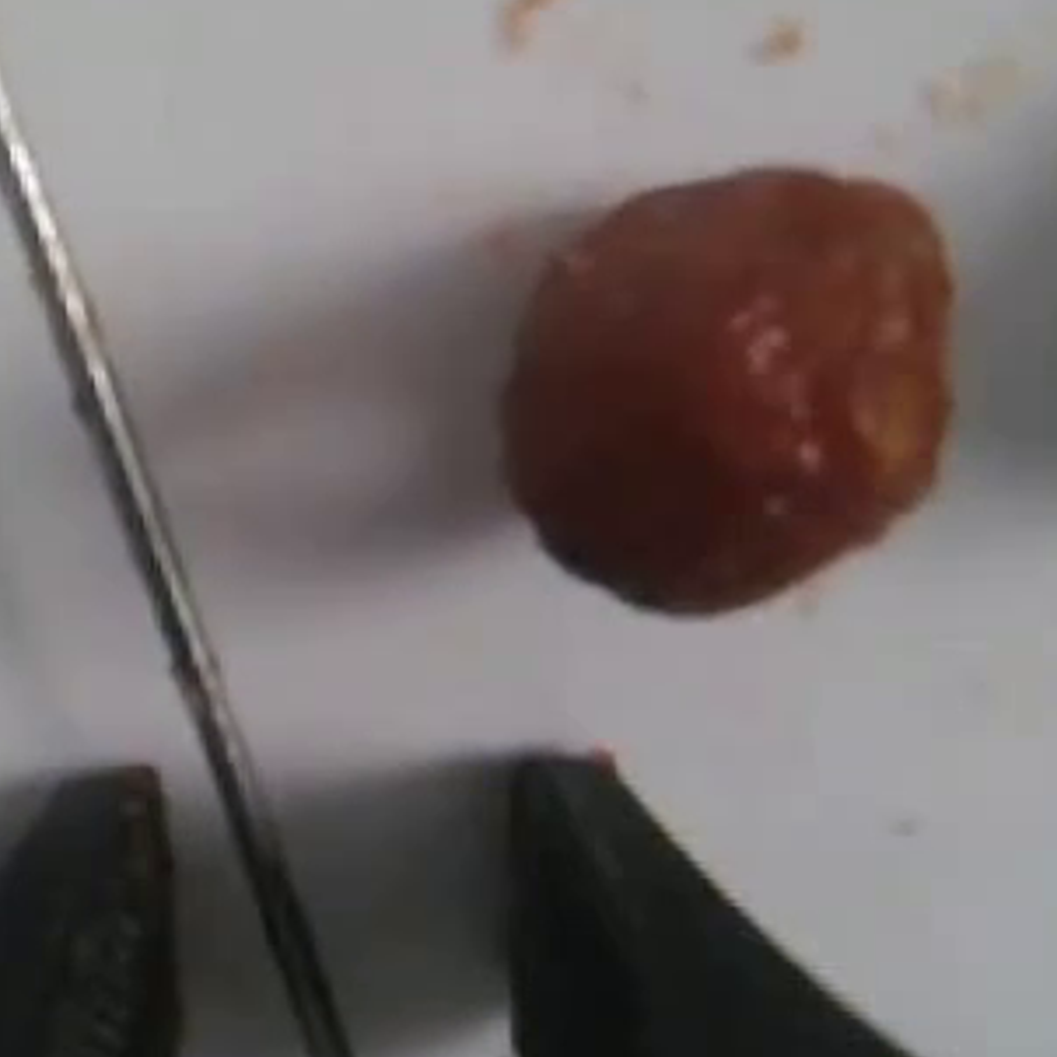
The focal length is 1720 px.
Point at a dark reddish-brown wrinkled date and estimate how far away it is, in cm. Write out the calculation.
Pixel: (729, 383)
Endpoints: (505, 391), (950, 391)
Apparent span = 950 − 505 = 445 px
Actual span ≈ 2.4 cm
Distance from the camera = focal length × actual span ÷ apparent span = 1720 × 2.4 ÷ 445 = 9.3 cm
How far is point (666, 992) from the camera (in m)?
0.09
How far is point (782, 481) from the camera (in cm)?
8.8
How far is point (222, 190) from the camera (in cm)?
10.7
